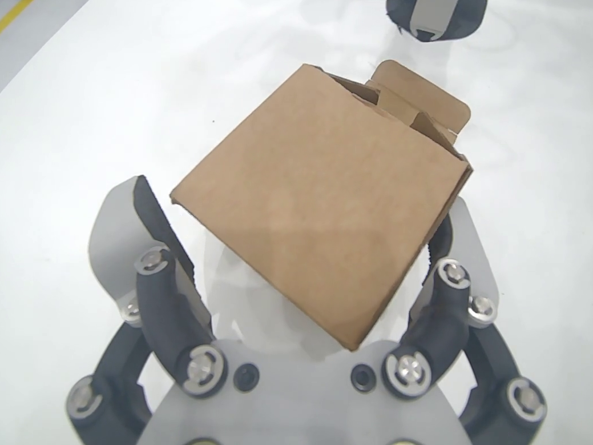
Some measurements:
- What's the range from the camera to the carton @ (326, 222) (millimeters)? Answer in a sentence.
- The carton @ (326, 222) sits 93 millimeters from the camera.
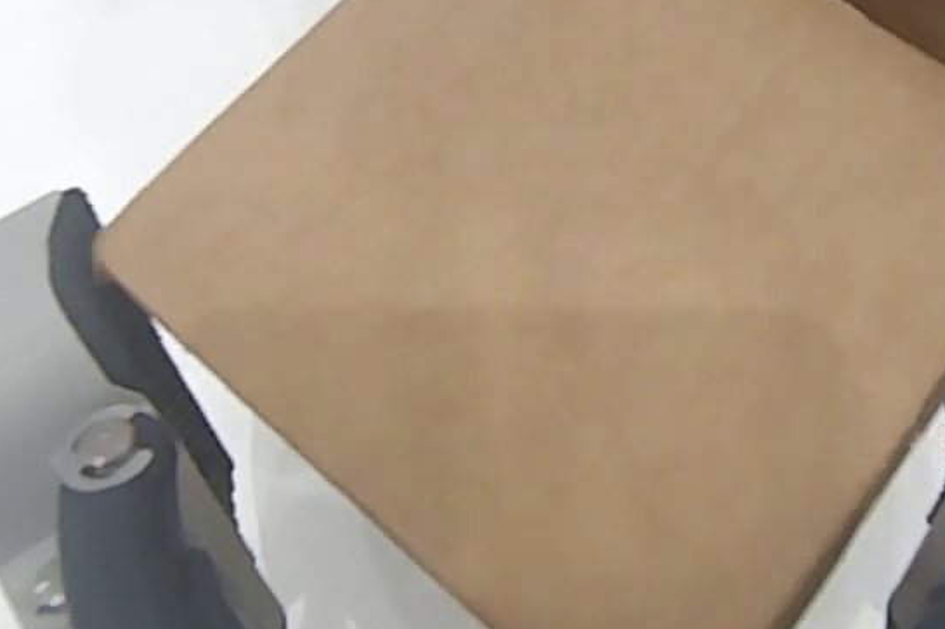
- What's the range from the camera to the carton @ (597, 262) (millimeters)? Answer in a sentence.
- The carton @ (597, 262) sits 93 millimeters from the camera.
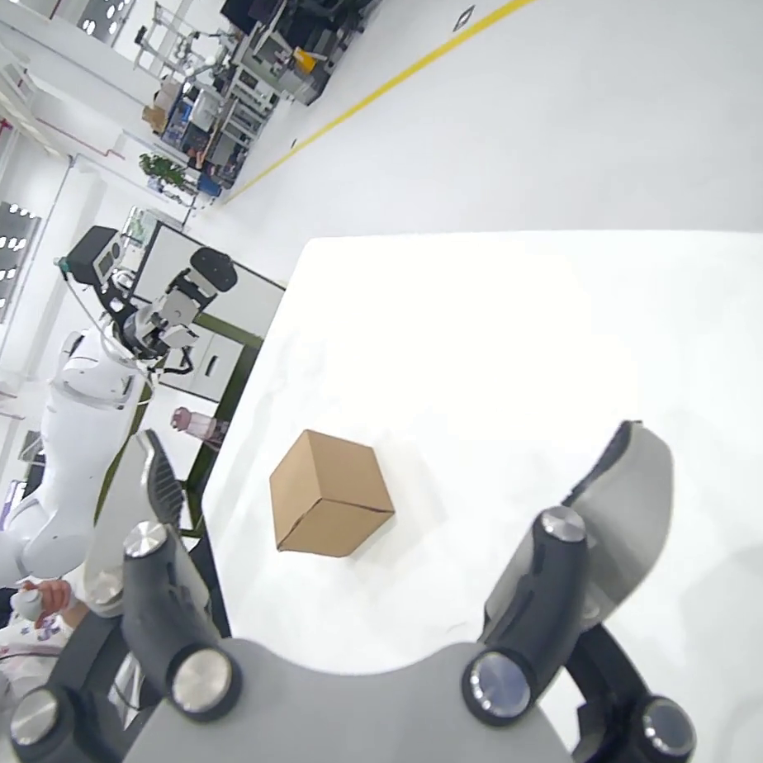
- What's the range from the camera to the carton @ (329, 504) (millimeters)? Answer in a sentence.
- The carton @ (329, 504) sits 331 millimeters from the camera.
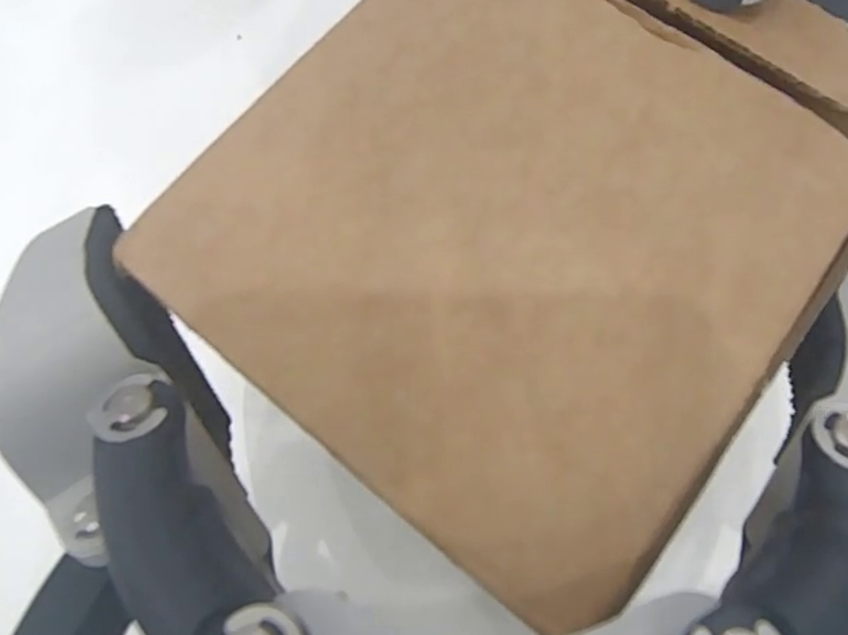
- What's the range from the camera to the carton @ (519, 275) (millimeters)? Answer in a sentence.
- The carton @ (519, 275) sits 92 millimeters from the camera.
